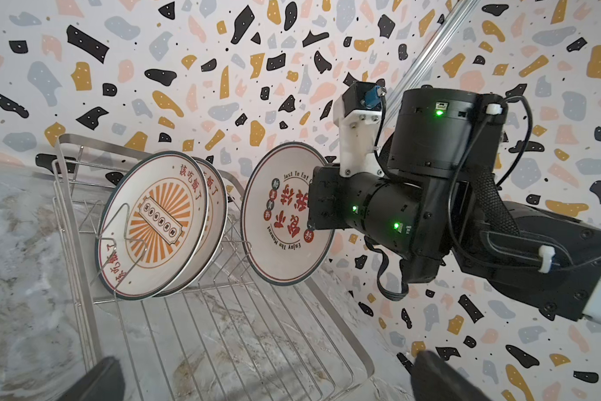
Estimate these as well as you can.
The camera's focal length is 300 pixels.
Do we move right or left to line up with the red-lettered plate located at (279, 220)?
right
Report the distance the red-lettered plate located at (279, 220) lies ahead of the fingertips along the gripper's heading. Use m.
0.326 m
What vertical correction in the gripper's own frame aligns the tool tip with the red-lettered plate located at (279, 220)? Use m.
0.139 m down
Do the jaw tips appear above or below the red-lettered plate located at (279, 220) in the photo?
below
